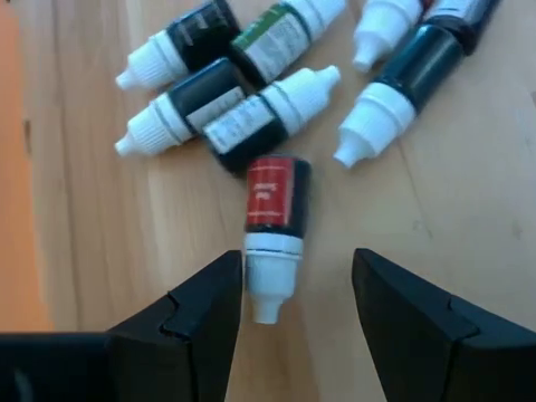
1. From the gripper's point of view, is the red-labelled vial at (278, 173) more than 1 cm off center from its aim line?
Yes
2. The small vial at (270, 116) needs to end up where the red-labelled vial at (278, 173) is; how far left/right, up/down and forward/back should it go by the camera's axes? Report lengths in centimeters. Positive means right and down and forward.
0.2, 1.7, -0.4
